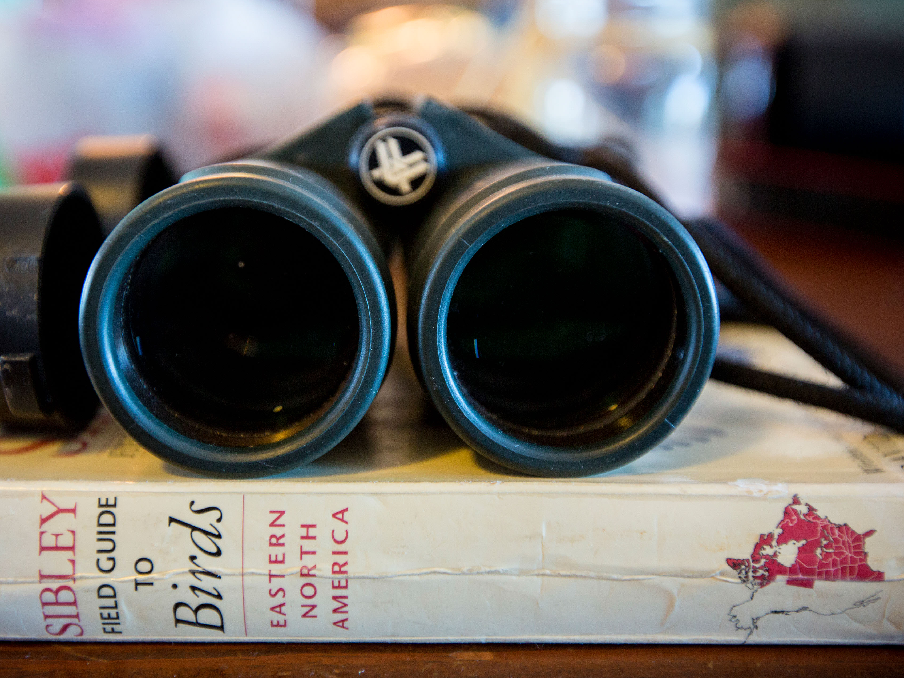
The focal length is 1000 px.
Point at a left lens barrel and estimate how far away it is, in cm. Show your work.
Pixel: (240, 320)
Edge pixels: (131, 435), (351, 202)
Apparent size = √((351 − 131)² + (435 − 202)²) = 320 px
True size ≈ 5.4 cm
Distance = focal length × true size ÷ apparent size = 1000 × 5.4 ÷ 320 = 16.9 cm
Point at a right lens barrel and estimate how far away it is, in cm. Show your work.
Pixel: (558, 318)
Edge pixels: (449, 194), (664, 437)
Apparent size = √((664 − 449)² + (437 − 194)²) = 324 px
True size ≈ 5.5 cm
Distance = focal length × true size ÷ apparent size = 1000 × 5.5 ÷ 324 = 17.0 cm
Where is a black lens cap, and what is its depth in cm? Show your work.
Pixel: (19, 307)
Edge pixels: (17, 428), (21, 188)
Apparent size = √((21 − 17)² + (428 − 188)²) = 240 px
True size ≈ 4.2 cm
Distance = focal length × true size ÷ apparent size = 1000 × 4.2 ÷ 240 = 17.5 cm
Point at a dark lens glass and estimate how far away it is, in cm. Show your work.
Pixel: (240, 325)
Edge pixels: (174, 225), (306, 423)
Apparent size = √((306 − 174)² + (423 − 225)²) = 238 px
True size ≈ 4.2 cm
Distance = focal length × true size ÷ apparent size = 1000 × 4.2 ÷ 238 = 17.6 cm
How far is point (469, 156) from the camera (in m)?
0.19
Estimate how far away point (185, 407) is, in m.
0.17
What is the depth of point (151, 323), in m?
0.17
